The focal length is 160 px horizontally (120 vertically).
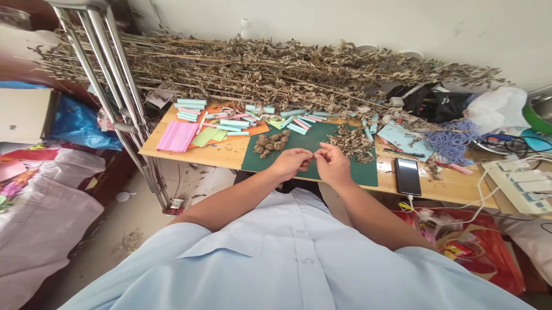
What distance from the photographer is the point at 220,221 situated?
0.326 meters

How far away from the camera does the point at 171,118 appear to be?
0.581 metres

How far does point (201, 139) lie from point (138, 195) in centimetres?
101.2

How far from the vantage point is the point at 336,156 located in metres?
0.400

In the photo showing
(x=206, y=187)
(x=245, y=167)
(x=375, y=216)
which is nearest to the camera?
(x=375, y=216)

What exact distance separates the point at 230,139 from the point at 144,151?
0.920ft

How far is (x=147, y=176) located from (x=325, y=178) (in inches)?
35.36

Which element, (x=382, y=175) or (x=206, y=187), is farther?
(x=206, y=187)

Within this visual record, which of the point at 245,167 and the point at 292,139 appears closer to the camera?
the point at 245,167

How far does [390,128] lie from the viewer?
58.8cm

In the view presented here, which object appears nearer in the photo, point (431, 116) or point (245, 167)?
point (245, 167)

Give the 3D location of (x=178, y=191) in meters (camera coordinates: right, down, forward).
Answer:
(-0.692, 0.347, 1.123)

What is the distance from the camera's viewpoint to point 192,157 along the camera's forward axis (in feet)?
1.712

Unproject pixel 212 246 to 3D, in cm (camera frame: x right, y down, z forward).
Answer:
(-8.2, 15.6, 19.8)

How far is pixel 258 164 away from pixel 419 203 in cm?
136.3

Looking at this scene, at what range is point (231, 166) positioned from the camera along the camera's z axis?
0.515 m

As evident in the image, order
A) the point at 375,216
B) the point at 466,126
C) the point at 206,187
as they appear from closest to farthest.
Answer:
1. the point at 375,216
2. the point at 466,126
3. the point at 206,187

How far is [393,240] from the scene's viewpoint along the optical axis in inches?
12.87

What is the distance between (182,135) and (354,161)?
0.582m

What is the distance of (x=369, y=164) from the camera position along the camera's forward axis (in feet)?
1.847

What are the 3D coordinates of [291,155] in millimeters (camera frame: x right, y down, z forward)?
(39, 3, 414)

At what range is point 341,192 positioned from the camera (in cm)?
38.5

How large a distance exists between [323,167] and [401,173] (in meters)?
0.335
